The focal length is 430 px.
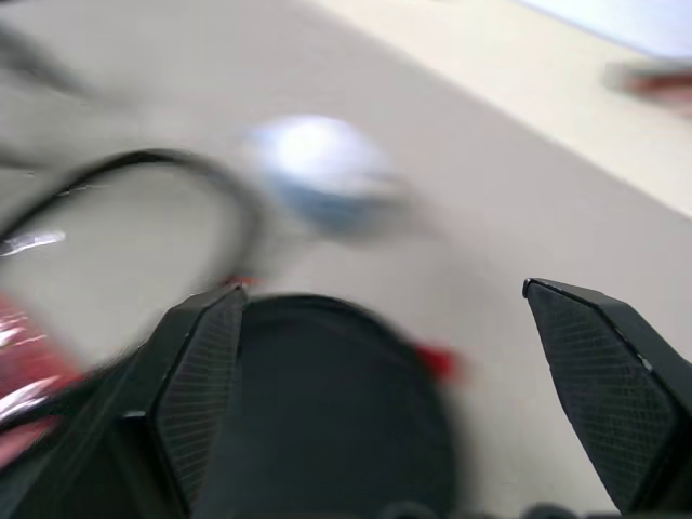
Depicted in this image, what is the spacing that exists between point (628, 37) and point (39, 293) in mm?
552

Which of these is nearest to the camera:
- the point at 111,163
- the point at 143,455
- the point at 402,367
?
the point at 143,455

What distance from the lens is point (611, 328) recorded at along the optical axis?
7.2 cm

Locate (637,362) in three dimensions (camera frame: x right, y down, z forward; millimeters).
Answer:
(46, 16, 65)

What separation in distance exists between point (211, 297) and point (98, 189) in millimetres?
276

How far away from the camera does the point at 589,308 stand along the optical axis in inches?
3.06

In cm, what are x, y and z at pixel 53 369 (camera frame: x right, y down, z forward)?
(-15.6, 6.0, 23.0)

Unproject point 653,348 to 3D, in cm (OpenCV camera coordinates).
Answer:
(5.0, 1.4, 6.7)

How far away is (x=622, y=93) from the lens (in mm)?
370

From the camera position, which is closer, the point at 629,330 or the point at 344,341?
the point at 629,330

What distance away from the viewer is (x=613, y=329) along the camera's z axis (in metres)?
0.071

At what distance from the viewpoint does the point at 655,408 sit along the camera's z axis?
6.1cm

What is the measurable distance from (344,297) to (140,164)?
0.195 m

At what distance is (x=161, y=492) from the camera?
65 mm

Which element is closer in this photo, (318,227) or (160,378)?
(160,378)

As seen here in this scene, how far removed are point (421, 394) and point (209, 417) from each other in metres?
0.154

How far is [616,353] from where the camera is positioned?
0.229 ft

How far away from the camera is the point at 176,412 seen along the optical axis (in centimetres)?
6.4

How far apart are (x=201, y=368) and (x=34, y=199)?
1.038 feet

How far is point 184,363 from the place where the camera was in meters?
0.067

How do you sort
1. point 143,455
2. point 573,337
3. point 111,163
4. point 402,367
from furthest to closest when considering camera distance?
point 111,163 > point 402,367 > point 573,337 > point 143,455

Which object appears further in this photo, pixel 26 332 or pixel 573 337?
pixel 26 332
